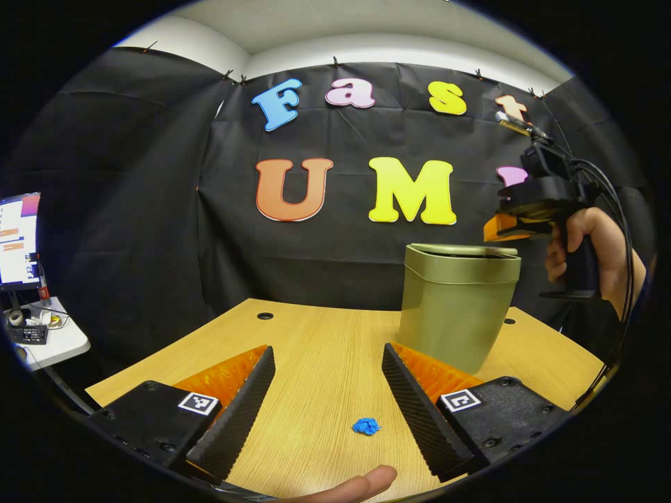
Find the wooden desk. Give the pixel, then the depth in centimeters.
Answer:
(319, 349), 45.6 centimeters

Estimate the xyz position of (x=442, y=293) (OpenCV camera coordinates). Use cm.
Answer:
(15.6, 6.7, 29.2)

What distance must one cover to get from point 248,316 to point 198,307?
1.062 feet

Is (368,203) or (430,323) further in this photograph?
(368,203)

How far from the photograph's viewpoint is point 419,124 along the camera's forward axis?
74.9 centimetres

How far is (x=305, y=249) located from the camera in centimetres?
78.6

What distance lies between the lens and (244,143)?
77.1 cm

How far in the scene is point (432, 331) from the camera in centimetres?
30.4

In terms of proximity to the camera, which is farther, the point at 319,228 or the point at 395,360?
the point at 319,228

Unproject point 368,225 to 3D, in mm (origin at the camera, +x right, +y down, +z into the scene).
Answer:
(118, -106, 784)

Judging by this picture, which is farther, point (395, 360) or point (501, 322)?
point (501, 322)

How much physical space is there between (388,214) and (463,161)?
41.6 cm

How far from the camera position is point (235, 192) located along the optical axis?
77.3 centimetres

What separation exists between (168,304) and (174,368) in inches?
17.06

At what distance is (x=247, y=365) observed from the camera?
107 mm

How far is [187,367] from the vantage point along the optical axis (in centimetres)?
30.8

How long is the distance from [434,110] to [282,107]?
0.66m

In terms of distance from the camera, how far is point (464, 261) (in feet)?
0.91
